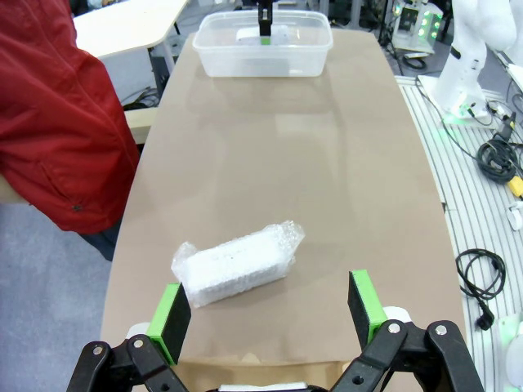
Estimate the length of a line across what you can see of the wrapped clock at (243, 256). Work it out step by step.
Real size: about 17.7 cm
Opposite edges: (178, 279), (304, 235)
Apparent size = sqrt((304 - 178)^2 + (279 - 235)^2) = 133 px
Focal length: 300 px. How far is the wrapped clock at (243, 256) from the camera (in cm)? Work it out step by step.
Depth = focal length * real size / apparent size = 300 * 17.7 / 133 = 39.9 cm
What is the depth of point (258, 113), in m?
0.629
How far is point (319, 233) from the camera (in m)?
0.483
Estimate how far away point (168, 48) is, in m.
1.093
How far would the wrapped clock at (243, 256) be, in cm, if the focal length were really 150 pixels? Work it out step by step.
Depth = focal length * real size / apparent size = 150 * 17.7 / 133 = 20.0 cm
